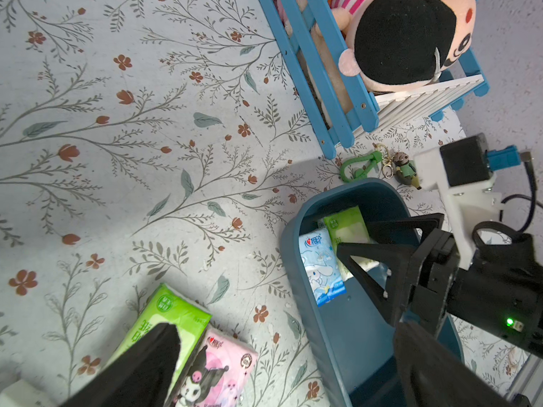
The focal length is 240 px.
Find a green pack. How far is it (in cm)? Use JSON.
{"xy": [169, 309], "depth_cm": 20.3}
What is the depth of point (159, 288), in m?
0.21
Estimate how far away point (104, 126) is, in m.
0.24
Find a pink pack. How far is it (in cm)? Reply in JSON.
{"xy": [224, 362], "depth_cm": 21.0}
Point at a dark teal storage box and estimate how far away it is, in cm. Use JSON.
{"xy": [349, 332], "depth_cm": 29.5}
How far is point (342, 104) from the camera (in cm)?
30.3
